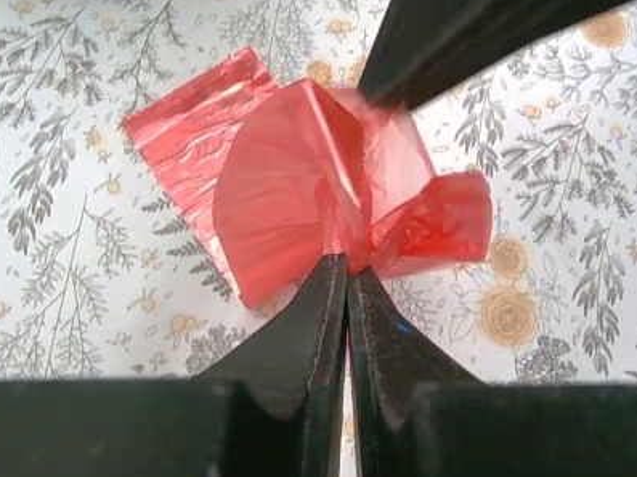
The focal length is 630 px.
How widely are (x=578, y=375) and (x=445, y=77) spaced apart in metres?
0.341

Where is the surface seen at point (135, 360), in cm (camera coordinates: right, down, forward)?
(-11.8, 7.8, 42.0)

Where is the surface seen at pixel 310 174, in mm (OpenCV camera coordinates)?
(-2, -15, 147)

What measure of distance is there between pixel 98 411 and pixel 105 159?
0.451m

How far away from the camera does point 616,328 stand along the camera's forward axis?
0.432 m

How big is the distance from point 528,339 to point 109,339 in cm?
28.0

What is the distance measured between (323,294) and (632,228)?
40.8 cm

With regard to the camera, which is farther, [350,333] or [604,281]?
[604,281]

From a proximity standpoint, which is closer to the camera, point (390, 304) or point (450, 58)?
point (390, 304)

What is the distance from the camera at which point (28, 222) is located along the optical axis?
44.3 cm

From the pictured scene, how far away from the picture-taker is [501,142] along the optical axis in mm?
468

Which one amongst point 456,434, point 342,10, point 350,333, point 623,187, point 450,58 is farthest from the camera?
point 342,10

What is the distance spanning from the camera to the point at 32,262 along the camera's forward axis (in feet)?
1.431

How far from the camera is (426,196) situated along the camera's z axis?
0.142 metres

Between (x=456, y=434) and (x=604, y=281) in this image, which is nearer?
(x=456, y=434)

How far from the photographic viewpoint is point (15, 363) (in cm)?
41.8

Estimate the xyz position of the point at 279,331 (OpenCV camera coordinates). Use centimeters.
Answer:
(-0.6, 1.4, 9.9)

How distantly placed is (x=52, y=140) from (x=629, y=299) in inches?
16.91

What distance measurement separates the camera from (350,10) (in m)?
0.496

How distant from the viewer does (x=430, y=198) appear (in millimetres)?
142

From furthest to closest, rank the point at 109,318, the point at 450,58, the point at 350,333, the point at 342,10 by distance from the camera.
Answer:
1. the point at 342,10
2. the point at 109,318
3. the point at 450,58
4. the point at 350,333

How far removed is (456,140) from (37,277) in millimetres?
310

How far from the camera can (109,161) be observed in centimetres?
45.7
